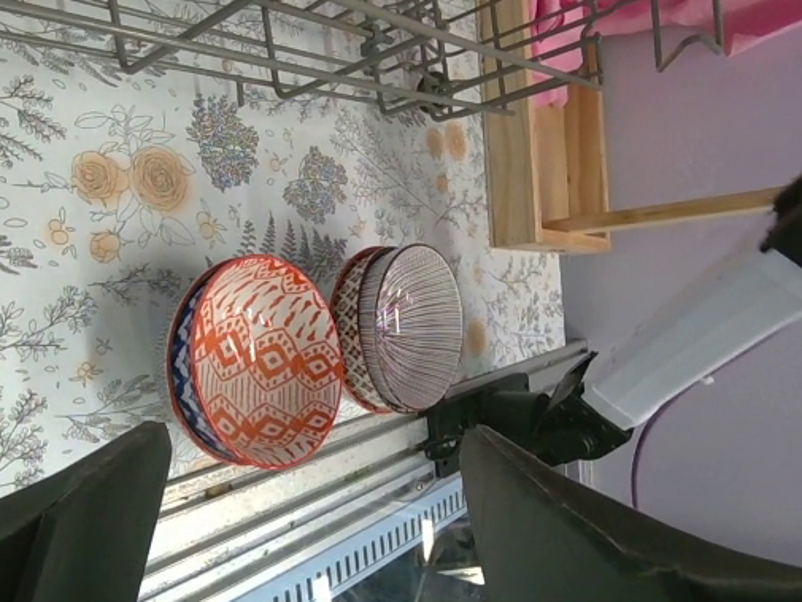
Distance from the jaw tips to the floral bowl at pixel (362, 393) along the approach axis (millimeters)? About 151 mm along the axis.
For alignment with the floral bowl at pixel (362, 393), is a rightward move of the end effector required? Yep
